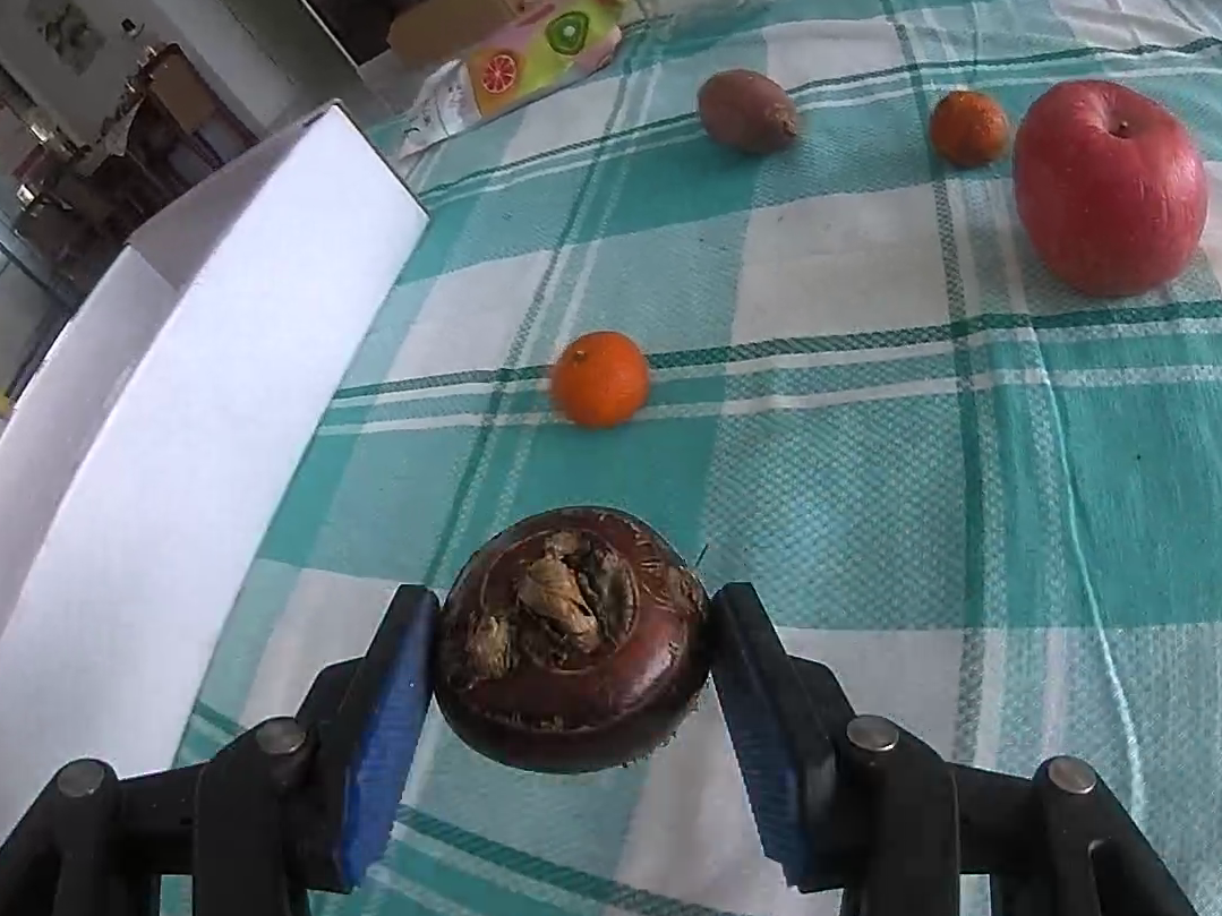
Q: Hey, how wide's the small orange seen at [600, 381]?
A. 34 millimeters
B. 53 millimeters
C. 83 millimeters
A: A. 34 millimeters
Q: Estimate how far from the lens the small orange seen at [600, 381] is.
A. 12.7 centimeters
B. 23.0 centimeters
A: B. 23.0 centimeters
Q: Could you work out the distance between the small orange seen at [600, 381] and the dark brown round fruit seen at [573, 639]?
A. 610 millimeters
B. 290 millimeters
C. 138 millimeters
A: C. 138 millimeters
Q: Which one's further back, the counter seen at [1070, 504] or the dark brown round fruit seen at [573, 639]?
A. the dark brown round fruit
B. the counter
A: B. the counter
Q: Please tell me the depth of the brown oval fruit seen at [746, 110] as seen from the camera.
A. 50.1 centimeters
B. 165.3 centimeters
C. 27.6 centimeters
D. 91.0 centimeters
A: C. 27.6 centimeters
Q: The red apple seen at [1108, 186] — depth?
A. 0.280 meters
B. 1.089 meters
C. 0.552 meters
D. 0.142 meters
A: D. 0.142 meters
